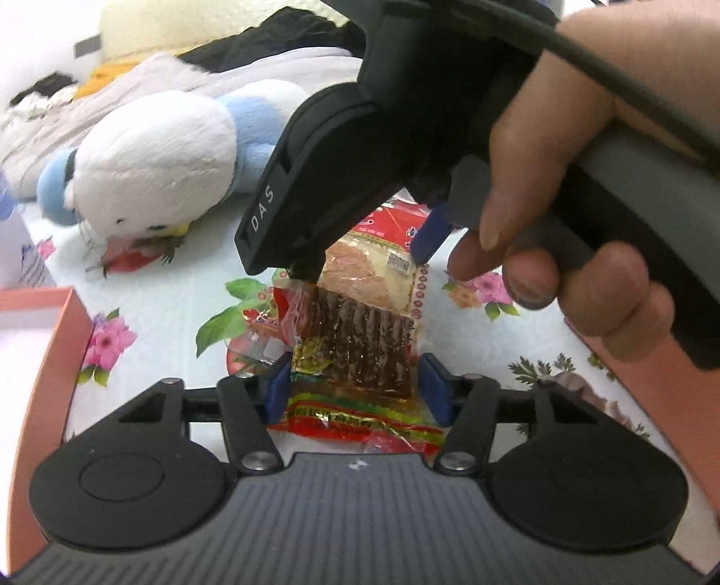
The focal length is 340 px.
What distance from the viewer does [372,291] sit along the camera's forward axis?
181 mm

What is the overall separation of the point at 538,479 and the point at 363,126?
91 mm

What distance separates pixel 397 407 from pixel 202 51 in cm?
94.8

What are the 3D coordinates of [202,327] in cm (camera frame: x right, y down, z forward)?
(-9.1, 2.5, 17.6)

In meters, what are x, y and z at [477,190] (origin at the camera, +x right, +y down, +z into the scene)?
(0.035, -0.028, 0.095)

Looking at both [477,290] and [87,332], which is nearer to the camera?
[87,332]

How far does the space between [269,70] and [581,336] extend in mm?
426

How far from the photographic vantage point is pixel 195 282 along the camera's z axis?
20.3 cm

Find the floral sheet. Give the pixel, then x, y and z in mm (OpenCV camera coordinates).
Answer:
(189, 279), at (-115, -3, 204)

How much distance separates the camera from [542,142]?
0.200 ft

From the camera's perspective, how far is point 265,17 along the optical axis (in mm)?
1174

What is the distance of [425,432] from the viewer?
13.2cm

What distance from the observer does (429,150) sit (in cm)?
9.5

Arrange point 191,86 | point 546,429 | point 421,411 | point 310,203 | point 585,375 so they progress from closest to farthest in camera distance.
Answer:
point 546,429
point 310,203
point 421,411
point 585,375
point 191,86

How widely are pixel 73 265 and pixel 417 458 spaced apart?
0.29 meters

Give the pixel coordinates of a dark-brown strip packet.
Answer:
(355, 342)

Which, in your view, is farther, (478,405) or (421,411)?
(421,411)

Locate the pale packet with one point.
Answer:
(373,270)

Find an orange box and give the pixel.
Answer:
[67,342]

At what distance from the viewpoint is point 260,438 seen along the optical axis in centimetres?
6.8

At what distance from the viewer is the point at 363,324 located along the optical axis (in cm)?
15.8
